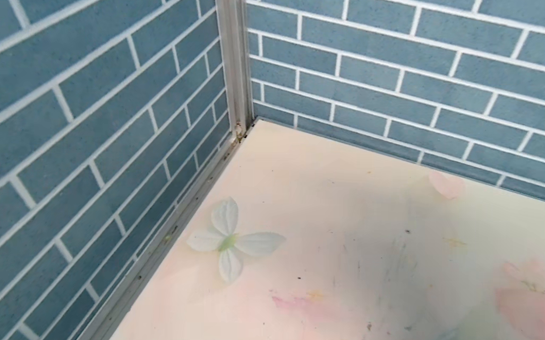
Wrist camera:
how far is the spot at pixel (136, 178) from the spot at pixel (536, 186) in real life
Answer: About 55.2 centimetres, straight-line.
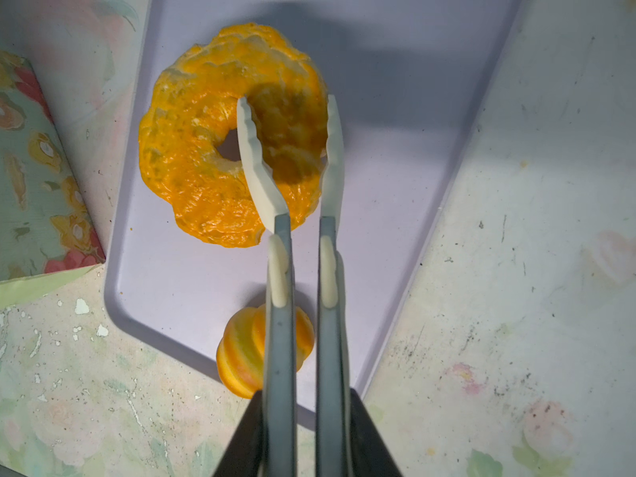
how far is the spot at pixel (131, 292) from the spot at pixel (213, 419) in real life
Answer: About 14.9 centimetres, straight-line.
